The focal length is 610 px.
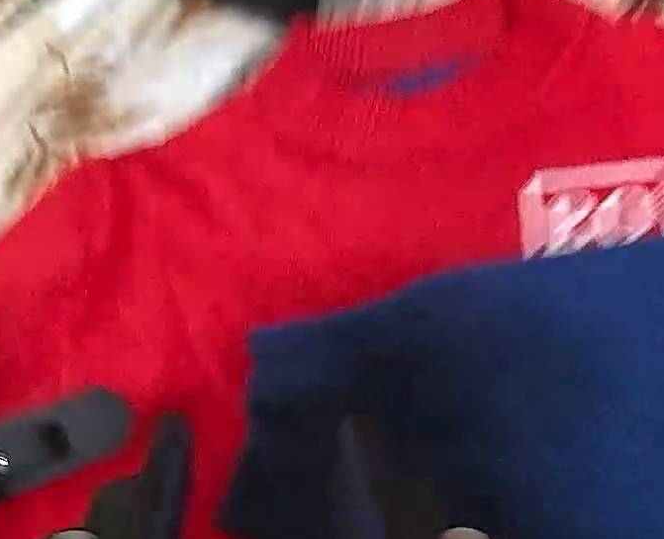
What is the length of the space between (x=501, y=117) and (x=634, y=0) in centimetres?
10.2

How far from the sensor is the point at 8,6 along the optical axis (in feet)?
1.542

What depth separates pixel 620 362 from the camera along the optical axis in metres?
0.146

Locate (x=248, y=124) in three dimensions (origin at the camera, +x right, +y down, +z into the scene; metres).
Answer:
(-0.037, -0.066, 0.271)

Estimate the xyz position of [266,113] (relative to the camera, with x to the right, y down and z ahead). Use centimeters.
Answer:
(-2.9, -7.1, 27.0)

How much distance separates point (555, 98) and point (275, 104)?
0.125 meters

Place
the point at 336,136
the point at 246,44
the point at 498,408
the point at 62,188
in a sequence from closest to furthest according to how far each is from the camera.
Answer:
the point at 498,408
the point at 336,136
the point at 62,188
the point at 246,44

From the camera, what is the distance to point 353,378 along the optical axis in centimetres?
18.0

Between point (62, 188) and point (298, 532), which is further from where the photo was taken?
point (62, 188)

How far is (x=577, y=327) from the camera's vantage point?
0.155m

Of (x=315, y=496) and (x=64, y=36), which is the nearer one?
(x=315, y=496)

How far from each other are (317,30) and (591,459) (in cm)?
22.4

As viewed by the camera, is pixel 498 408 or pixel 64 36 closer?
pixel 498 408

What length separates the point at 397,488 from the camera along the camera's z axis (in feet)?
0.307

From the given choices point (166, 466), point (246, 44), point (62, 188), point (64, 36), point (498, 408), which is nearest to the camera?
point (166, 466)

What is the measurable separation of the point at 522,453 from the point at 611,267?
0.183 ft

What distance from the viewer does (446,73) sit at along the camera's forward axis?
0.242 m

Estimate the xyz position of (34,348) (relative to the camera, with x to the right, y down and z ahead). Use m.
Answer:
(-0.133, 0.036, 0.248)

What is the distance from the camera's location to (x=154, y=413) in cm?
21.3

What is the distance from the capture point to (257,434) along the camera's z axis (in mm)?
188

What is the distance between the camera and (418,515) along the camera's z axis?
0.087 m

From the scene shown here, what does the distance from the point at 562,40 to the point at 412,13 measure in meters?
0.078

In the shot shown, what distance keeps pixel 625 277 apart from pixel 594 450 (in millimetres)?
47
